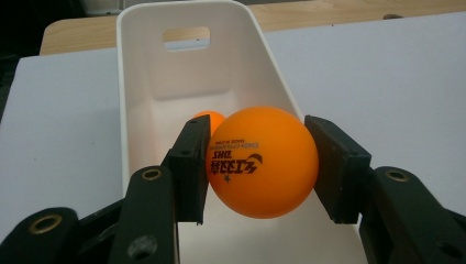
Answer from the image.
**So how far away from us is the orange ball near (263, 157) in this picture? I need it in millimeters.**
80

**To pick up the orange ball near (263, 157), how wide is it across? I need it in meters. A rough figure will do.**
0.04

